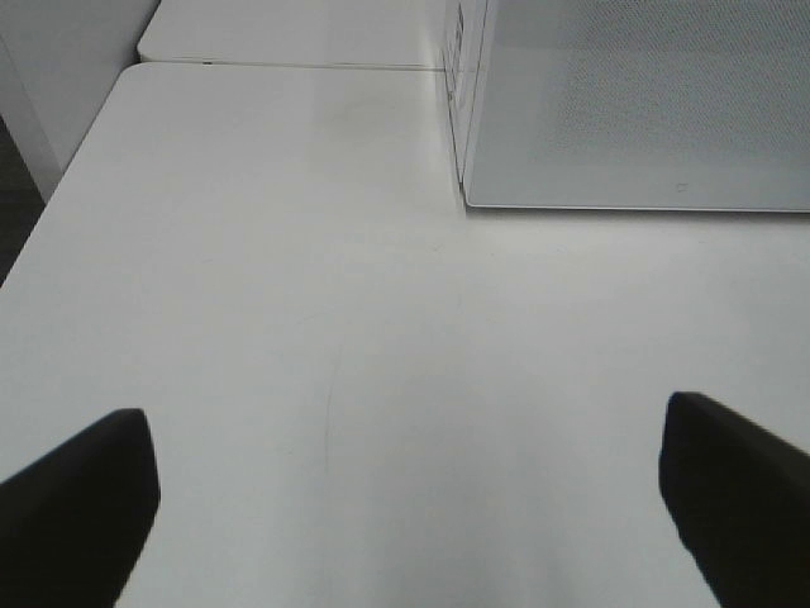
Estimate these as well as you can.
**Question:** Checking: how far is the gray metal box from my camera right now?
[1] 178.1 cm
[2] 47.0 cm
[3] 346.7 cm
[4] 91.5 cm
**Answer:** 2

